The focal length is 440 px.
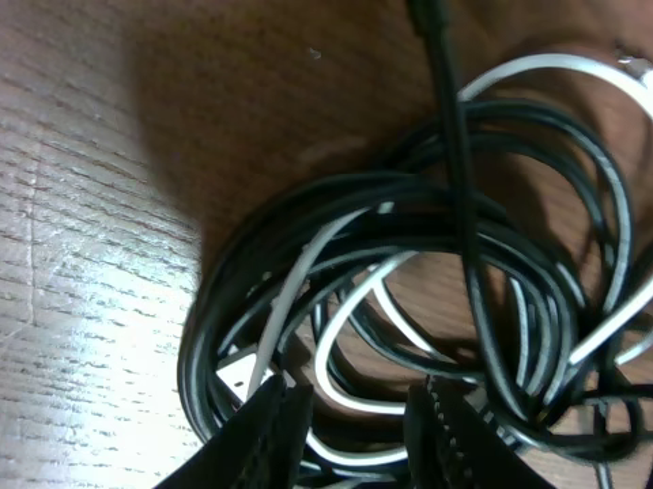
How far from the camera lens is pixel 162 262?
0.105m

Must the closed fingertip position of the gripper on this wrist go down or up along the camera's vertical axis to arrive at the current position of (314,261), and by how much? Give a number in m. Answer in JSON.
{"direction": "up", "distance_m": 0.030}

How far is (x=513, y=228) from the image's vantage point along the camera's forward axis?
111 mm

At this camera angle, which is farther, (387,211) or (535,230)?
(535,230)

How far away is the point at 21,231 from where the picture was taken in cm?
9.5

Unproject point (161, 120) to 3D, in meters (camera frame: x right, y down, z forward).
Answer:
(-0.033, -0.025, 0.092)

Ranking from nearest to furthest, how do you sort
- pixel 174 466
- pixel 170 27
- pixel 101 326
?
1. pixel 170 27
2. pixel 101 326
3. pixel 174 466

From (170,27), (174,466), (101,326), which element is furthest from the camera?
(174,466)

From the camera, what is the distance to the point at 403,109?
102mm

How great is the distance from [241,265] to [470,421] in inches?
2.29

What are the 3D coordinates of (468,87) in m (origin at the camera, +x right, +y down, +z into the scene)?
(0.034, -0.037, 0.102)

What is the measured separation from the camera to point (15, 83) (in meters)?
0.084

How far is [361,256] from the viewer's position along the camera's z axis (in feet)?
0.341

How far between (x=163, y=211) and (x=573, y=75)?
4.16 inches

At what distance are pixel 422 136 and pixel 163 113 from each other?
0.186 ft

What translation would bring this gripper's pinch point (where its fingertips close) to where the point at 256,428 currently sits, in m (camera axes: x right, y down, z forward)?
(-0.017, -0.005, -0.024)

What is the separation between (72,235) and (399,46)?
0.082m

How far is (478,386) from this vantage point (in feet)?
0.445

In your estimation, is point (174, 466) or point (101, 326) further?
point (174, 466)

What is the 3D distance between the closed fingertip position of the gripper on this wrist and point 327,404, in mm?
40

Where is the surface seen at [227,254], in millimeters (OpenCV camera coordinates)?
(-23, 2, 104)

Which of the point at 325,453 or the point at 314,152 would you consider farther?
the point at 325,453

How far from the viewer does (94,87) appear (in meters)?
0.087

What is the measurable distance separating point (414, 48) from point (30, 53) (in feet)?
0.246

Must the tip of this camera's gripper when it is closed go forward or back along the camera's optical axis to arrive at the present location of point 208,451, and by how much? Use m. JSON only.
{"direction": "back", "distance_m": 0.031}

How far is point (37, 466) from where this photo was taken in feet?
0.394

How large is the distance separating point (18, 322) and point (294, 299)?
0.062 meters
